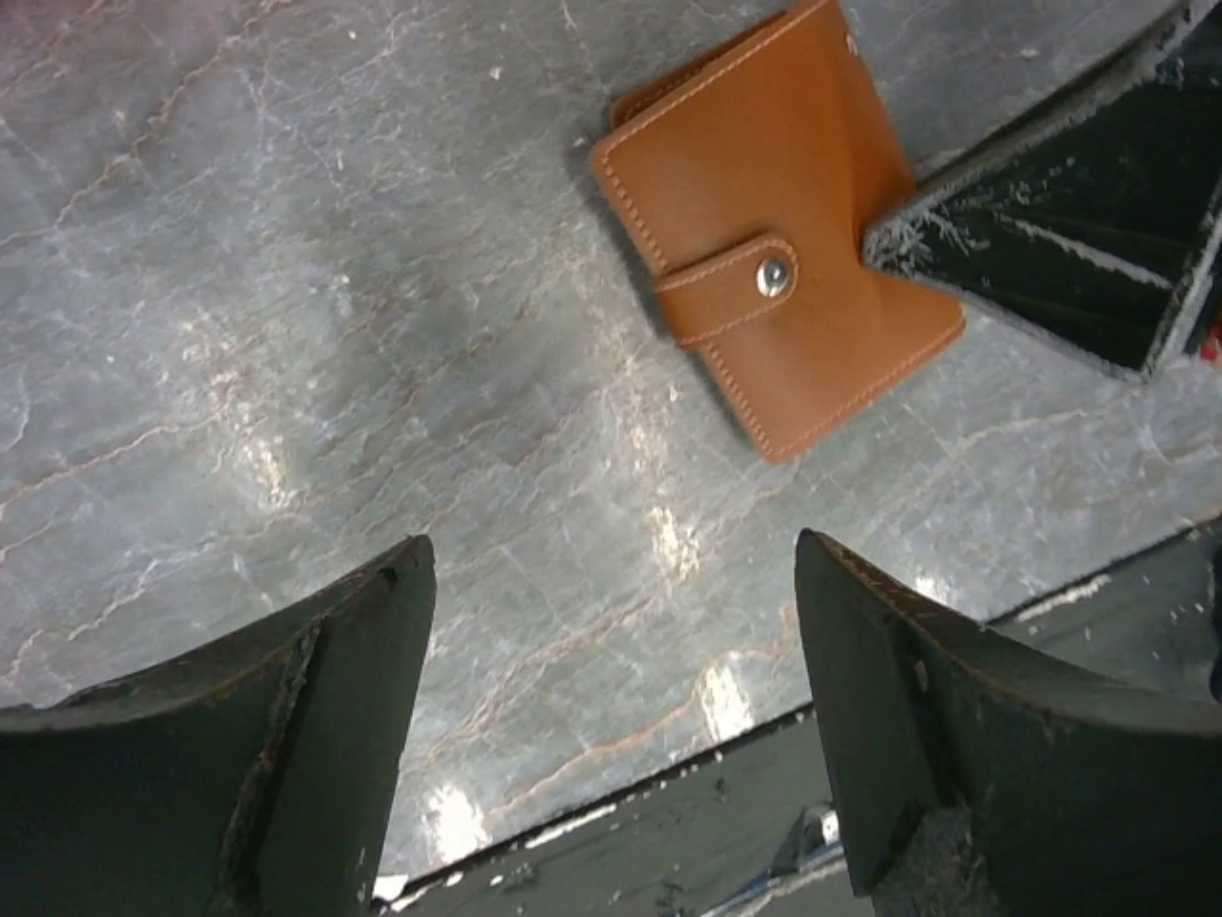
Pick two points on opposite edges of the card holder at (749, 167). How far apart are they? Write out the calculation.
Actual size ≈ 10.5 cm
Edges: (700, 58), (868, 400)
Apparent size = sqrt((868 - 700)^2 + (400 - 58)^2) = 381 px
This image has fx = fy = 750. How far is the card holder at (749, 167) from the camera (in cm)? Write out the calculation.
Depth = focal length * actual size / apparent size = 750 * 10.5 / 381 = 20.7 cm
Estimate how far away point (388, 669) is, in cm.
12.0
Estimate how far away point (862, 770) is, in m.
0.11
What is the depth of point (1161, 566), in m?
0.30
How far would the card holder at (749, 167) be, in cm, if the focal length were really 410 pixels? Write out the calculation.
Depth = focal length * actual size / apparent size = 410 * 10.5 / 381 = 11.3 cm
